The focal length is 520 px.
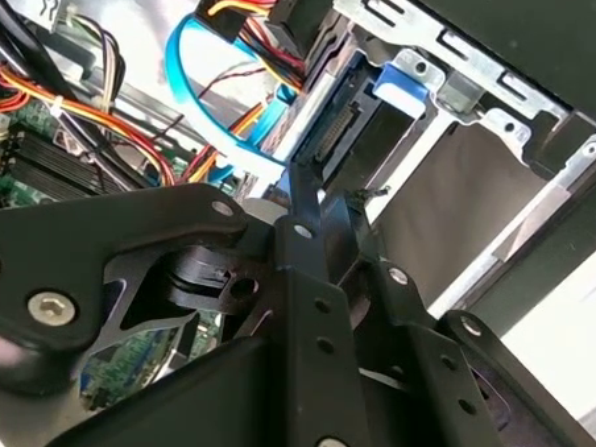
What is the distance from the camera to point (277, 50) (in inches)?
8.22

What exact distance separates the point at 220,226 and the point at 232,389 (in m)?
0.041

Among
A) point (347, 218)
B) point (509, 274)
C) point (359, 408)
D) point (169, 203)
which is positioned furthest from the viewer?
point (509, 274)

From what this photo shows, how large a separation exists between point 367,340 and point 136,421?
6.1 centimetres

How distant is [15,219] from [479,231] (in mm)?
183

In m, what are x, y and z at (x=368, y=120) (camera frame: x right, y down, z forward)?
(0.024, -0.034, 0.177)

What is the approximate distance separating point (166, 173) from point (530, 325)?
1.002 ft

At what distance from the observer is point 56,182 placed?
337 mm

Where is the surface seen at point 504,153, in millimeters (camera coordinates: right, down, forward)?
(93, -32, 240)

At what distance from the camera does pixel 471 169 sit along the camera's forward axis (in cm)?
26.8

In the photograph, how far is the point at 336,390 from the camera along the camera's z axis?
7.4 cm

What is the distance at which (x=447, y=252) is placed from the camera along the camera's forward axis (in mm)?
254

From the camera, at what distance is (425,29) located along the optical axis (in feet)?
0.485

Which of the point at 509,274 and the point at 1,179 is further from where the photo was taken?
the point at 1,179

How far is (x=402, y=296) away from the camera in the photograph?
118 millimetres

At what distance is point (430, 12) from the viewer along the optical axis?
5.73 inches

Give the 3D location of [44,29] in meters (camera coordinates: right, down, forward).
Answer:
(-0.150, -0.114, 0.303)

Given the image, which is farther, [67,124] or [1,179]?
[1,179]

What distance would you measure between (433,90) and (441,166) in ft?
0.476

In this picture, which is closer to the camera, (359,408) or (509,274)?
(359,408)

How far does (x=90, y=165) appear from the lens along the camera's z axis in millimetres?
331

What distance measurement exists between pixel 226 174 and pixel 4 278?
0.217 m

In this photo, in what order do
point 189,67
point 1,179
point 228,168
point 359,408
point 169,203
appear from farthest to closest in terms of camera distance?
point 1,179, point 189,67, point 228,168, point 169,203, point 359,408
